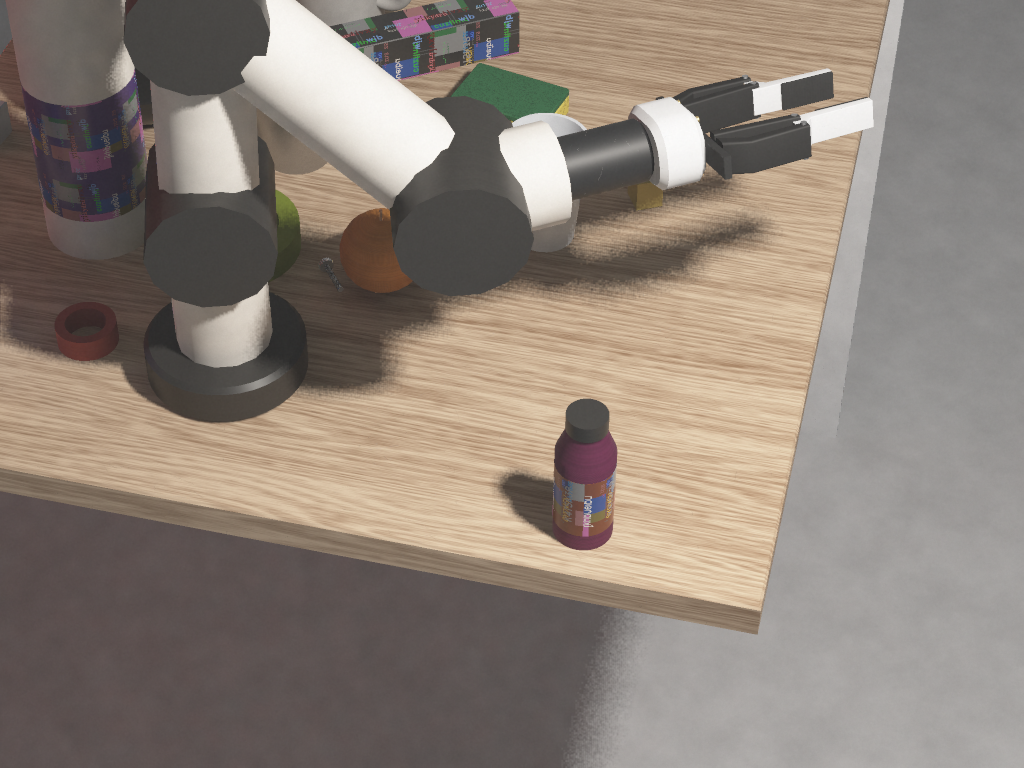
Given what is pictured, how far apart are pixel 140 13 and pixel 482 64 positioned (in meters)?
0.57

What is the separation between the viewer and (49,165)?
67.88 inches

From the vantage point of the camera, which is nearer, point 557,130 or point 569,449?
point 569,449

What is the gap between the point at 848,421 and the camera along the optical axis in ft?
8.92

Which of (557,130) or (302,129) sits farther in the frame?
(557,130)

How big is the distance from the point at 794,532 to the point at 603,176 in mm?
1156

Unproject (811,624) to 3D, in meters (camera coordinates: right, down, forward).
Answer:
(0.338, 0.272, 2.487)

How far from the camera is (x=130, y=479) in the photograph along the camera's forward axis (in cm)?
160.7

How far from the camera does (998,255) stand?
2.95m

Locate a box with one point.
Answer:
(436, 36)

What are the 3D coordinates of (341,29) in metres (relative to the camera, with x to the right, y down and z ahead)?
(-0.150, -0.312, 1.937)

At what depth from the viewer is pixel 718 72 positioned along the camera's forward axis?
197.1 cm

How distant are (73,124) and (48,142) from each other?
3.3 centimetres

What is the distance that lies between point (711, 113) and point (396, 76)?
46.2 cm

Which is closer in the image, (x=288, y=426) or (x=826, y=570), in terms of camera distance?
(x=288, y=426)

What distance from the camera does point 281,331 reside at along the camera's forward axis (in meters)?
1.67

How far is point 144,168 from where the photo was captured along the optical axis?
5.783 ft

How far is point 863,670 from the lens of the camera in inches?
96.06
